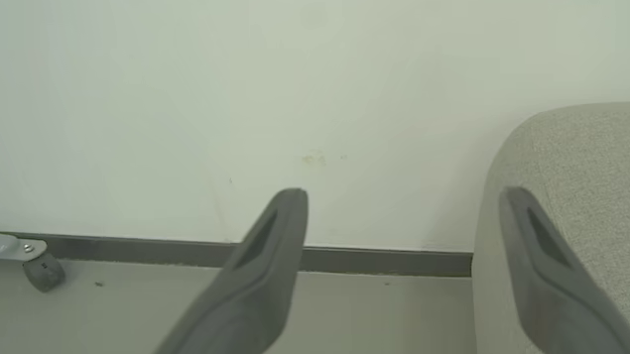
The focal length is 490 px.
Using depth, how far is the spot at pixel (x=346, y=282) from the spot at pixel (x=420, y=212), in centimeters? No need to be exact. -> 17 centimeters
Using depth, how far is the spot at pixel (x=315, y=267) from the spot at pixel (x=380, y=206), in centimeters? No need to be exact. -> 16 centimeters
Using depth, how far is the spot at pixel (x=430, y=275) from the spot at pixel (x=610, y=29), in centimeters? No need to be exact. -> 44 centimeters
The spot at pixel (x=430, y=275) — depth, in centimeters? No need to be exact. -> 75 centimeters
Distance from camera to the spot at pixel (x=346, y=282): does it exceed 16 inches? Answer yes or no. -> yes
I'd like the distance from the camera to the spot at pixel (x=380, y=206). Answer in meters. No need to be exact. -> 0.71 meters
